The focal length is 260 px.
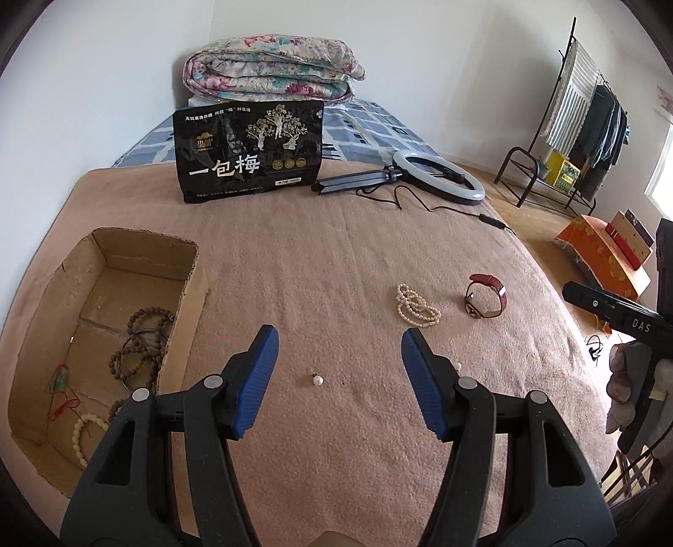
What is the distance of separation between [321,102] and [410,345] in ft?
1.258

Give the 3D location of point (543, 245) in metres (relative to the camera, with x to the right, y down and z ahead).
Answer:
(1.256, -0.118, 1.214)

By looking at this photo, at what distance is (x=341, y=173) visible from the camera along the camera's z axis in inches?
18.99

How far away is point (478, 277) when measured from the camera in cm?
29.4

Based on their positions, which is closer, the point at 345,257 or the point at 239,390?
the point at 239,390

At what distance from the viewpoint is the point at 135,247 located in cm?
21.8

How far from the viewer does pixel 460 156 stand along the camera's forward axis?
1.742 metres

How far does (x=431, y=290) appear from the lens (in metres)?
0.319

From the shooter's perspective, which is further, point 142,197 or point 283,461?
point 142,197

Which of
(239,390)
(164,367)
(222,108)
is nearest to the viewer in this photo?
(239,390)

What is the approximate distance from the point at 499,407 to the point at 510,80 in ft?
7.309

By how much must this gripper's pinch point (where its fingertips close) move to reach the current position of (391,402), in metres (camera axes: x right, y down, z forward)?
(0.050, 0.091, 0.081)

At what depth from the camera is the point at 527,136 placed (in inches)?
62.69

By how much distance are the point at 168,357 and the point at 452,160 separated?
6.911ft

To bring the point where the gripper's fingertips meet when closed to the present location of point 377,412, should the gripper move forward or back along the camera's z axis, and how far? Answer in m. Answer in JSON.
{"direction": "forward", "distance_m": 0.072}

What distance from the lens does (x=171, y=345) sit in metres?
0.153

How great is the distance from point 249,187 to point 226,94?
2.463 feet

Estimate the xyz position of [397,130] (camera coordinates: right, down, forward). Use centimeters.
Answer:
(24.4, -54.7, 93.1)

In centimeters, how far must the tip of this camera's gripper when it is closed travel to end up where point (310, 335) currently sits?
12.4

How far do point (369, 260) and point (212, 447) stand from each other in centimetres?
30.3

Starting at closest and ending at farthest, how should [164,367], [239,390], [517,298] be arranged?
[239,390] → [164,367] → [517,298]

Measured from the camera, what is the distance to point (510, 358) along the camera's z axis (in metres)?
0.262

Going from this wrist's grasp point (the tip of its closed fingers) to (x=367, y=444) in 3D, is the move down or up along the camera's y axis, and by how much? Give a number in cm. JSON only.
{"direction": "down", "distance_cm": 11.6}

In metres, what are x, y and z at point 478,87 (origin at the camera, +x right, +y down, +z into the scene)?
(0.996, -1.252, 1.308)

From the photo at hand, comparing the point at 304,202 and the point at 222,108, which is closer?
the point at 222,108

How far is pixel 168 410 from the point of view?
0.062 m

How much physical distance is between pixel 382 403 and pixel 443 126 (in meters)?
1.880
